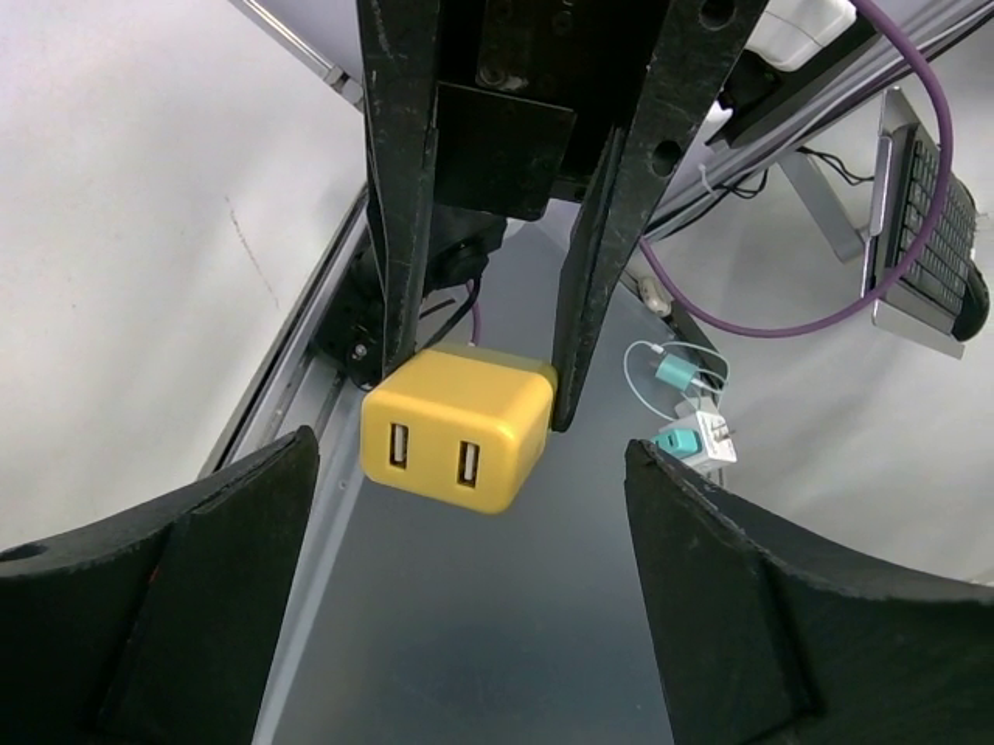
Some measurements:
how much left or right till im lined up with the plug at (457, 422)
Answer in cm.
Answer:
It comes to 0.3 centimetres to the left.
